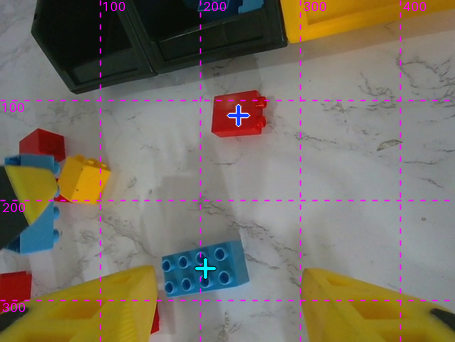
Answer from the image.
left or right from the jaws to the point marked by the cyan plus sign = left
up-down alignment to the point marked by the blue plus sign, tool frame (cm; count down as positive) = -2
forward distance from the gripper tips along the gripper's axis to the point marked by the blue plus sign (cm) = 15
